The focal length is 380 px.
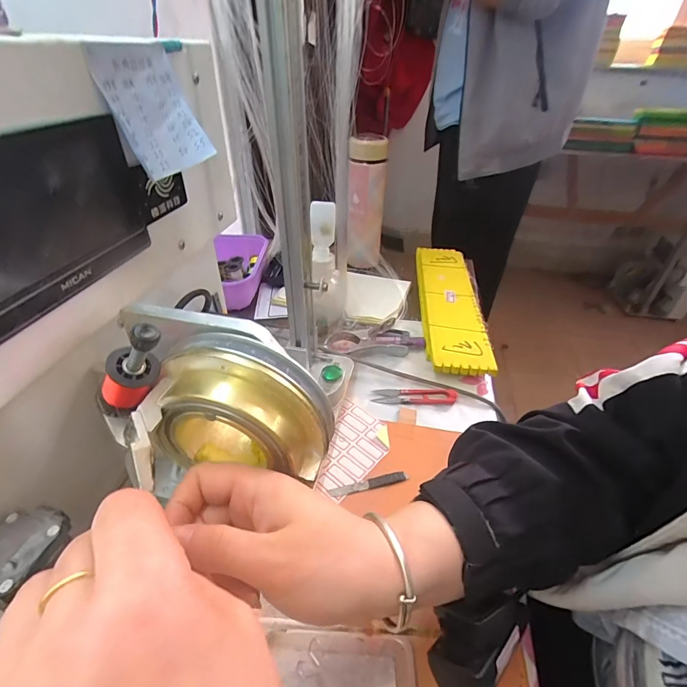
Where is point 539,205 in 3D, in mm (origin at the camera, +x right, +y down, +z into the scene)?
(783, -549, 1508)

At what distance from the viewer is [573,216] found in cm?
159.0

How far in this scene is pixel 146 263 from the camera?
282 millimetres

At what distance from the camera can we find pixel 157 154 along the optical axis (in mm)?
257

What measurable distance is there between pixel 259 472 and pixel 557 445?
19.6 cm

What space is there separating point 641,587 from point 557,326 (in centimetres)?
177.1

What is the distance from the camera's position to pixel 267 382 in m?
0.215

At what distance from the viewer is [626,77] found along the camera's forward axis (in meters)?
1.623

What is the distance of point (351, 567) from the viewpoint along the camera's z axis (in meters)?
0.184

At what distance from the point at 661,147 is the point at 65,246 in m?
1.796

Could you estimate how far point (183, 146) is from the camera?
277mm

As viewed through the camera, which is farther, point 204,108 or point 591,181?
point 591,181

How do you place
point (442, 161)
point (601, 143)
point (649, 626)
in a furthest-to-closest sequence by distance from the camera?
point (601, 143), point (442, 161), point (649, 626)

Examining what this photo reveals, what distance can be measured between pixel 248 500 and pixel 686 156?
187.3 cm

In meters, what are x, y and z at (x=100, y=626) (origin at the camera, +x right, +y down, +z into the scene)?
(-0.065, 0.076, 0.102)

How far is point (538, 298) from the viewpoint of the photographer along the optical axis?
67.57 inches

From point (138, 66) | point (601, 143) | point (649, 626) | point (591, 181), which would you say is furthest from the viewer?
point (591, 181)

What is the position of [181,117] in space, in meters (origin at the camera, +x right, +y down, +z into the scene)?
(-0.118, -0.165, 0.275)

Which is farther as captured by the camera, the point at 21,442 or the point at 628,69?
the point at 628,69

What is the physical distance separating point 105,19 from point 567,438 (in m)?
0.800

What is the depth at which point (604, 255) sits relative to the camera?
1.657 m

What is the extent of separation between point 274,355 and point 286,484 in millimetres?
73
